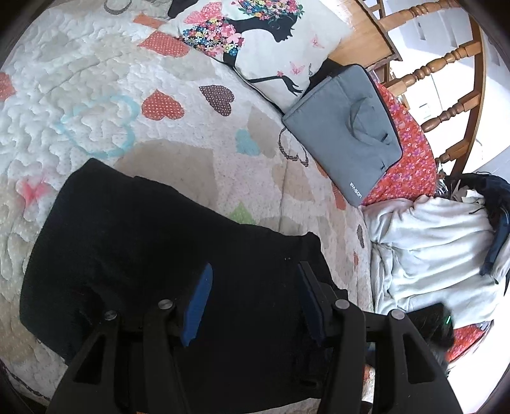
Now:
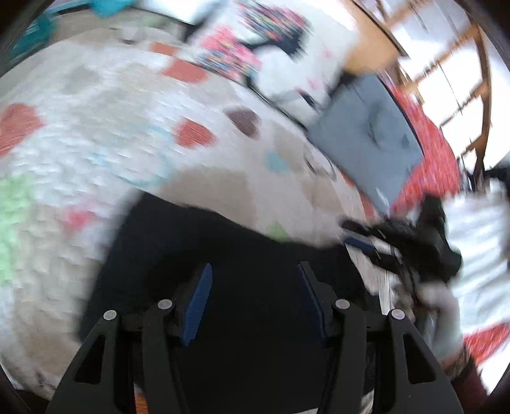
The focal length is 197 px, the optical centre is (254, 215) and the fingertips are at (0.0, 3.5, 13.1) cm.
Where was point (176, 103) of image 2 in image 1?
[150, 75]
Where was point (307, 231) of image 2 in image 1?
[273, 217]
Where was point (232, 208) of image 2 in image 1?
[193, 186]
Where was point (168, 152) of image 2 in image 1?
[133, 123]
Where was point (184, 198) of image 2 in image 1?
[142, 171]
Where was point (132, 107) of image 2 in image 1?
[104, 76]
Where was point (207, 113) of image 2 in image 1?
[180, 87]
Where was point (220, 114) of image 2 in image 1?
[195, 89]
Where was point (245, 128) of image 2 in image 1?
[219, 106]
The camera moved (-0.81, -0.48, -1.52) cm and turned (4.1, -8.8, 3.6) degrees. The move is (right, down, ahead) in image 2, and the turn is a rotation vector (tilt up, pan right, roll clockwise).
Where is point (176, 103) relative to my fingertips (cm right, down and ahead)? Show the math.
Same point in image 1: (150, 75)
Lens distortion: too large to triangulate
Depth by eye ≈ 24.6 cm
Right of the camera ≈ -11.7 cm
Down from the camera ≈ -16.8 cm
From the fingertips = (right, down, depth) − fingertips = (-11.7, -16.8, 24.6) − (0.0, 3.5, 13.1) = (-11.7, -20.3, 11.5) cm
Would closing now pinch that exact spot? no
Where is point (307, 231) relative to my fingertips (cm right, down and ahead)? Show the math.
Same point in image 1: (273, 217)
Lens distortion: small
Without the rotation = (273, 217) rotated by (-4.1, 8.8, -3.6) degrees = (305, 229)
Shift in x = 305 − 307 = -2 px, too small to triangulate
Depth by eye ≈ 28.0 cm
Right of the camera ≈ 7.7 cm
Down from the camera ≈ 2.5 cm
From the fingertips = (right, down, depth) − fingertips = (7.7, 2.5, 28.0) − (0.0, 3.5, 13.1) = (7.7, -1.0, 14.9) cm
Would closing now pinch that exact spot? no
